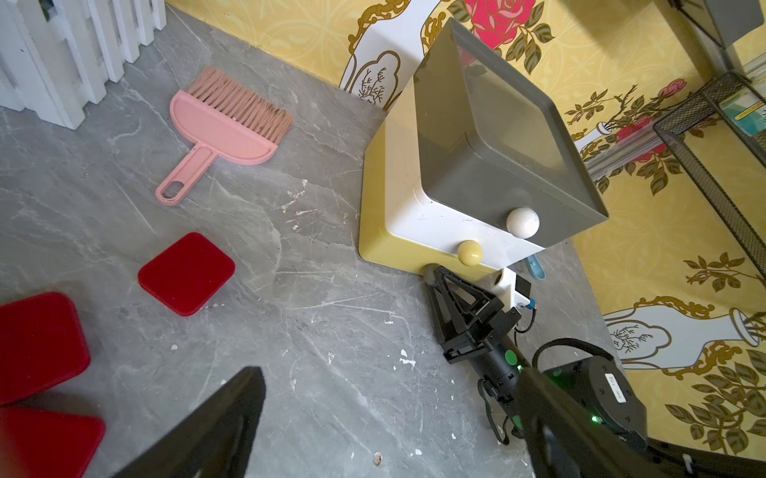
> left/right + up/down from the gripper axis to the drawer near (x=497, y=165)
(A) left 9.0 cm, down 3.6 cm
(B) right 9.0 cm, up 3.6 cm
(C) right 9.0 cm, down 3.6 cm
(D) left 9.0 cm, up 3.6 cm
B
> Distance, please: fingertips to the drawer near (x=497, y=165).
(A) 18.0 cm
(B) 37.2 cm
A
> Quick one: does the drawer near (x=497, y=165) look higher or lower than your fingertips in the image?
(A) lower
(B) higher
B
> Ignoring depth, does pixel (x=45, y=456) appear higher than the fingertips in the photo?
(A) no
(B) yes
A
